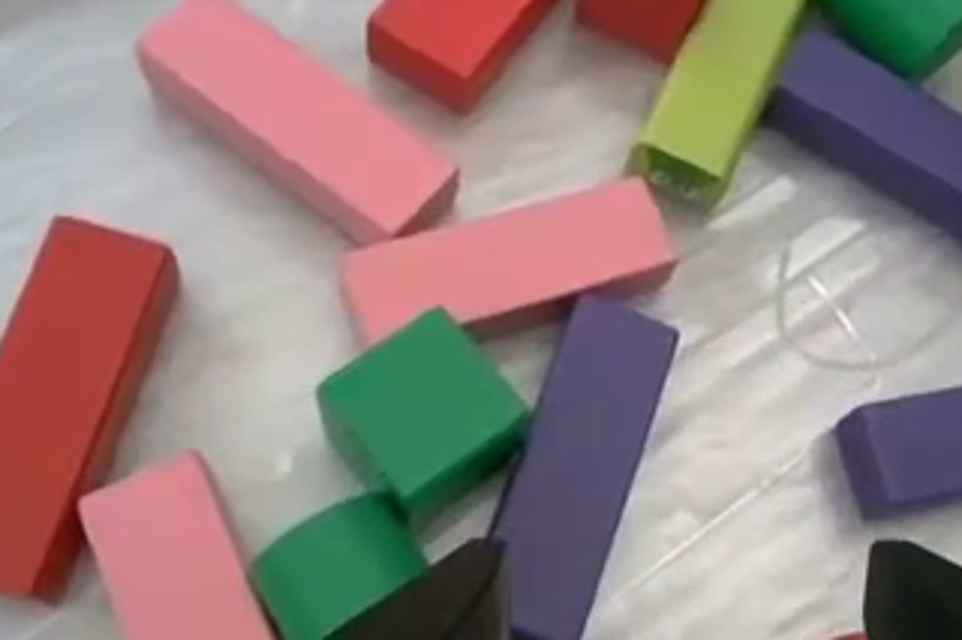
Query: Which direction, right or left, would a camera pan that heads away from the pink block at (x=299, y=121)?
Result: right
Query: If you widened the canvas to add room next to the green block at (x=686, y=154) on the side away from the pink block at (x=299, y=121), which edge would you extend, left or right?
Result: right
